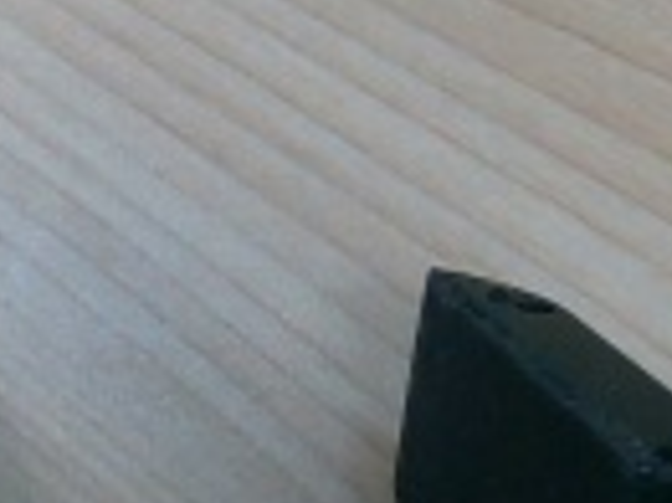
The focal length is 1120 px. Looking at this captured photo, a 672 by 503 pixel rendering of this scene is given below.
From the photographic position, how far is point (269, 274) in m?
0.12

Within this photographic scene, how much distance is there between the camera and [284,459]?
11.2cm

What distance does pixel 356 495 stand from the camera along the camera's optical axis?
4.39 inches

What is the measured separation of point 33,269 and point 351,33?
5.3 centimetres

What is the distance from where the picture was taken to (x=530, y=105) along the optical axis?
14.5cm

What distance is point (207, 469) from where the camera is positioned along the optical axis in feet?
0.36

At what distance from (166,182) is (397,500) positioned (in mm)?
43

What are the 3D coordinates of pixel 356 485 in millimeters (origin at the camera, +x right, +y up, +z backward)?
(2, -23, -112)

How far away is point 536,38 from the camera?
151 mm

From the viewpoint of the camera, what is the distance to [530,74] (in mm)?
148

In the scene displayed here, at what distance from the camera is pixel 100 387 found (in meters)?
0.11

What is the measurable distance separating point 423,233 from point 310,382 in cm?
2.4

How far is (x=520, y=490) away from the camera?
0.269 feet

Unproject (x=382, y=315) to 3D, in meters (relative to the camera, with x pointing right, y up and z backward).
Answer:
(0.004, -0.007, -0.124)

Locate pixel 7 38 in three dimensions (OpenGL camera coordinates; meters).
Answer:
(-0.040, 0.027, -0.134)

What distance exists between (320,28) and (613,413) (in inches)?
3.17
